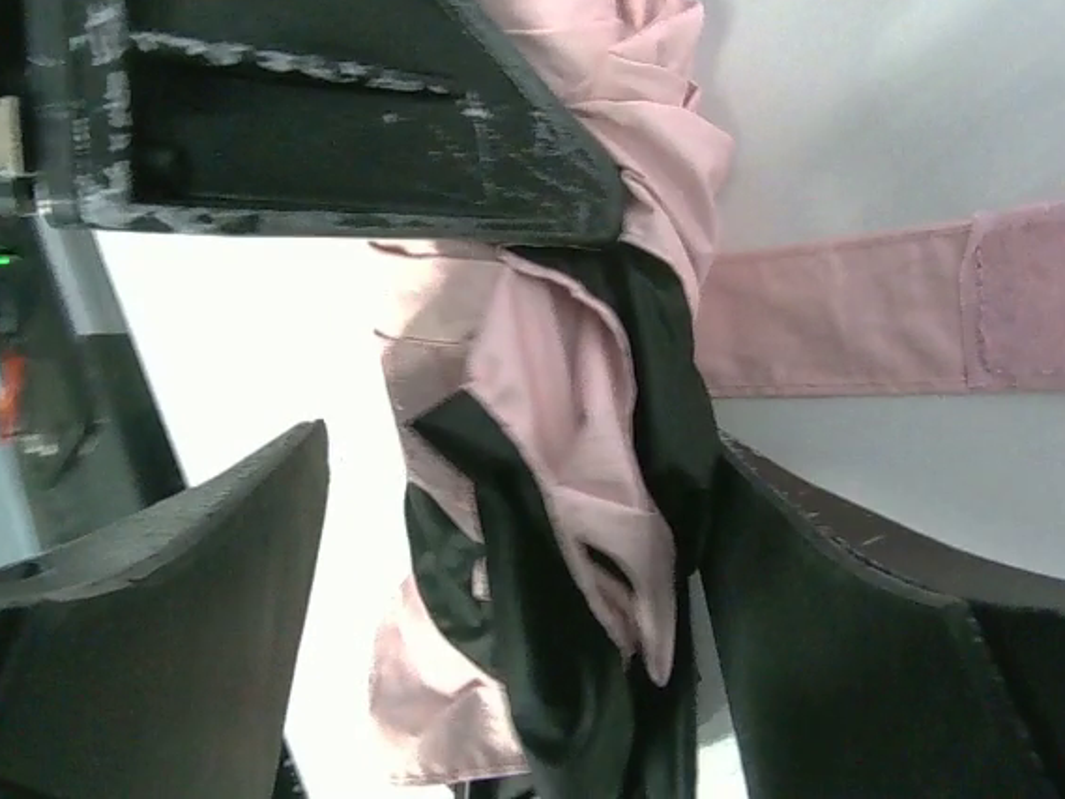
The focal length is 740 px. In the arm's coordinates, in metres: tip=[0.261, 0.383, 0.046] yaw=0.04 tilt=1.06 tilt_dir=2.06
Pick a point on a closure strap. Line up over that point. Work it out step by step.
Closure strap: pixel (841, 304)
Spot straight below the gripper: (506, 437)
Error right in the image ≈ 0.057 m
Error up in the image ≈ 0.026 m
Image right, in the arm's axes = (cos(yaw), sin(yaw)) = (cos(0.04), sin(0.04)) = (0.999, 0.040)
Image up, in the arm's axes = (-sin(yaw), cos(yaw)) = (-0.040, 0.999)
Move = error right * image right + error up * image up = 0.057 * (0.999, 0.040) + 0.026 * (-0.040, 0.999) = (0.056, 0.028) m
New position = tip + move = (0.261, 0.383) + (0.056, 0.028) = (0.317, 0.411) m
Distance to move = sqrt(0.056^2 + 0.028^2) = 0.063 m
Already lined up (within 0.02 m)? 0.063 >= 0.02, so no
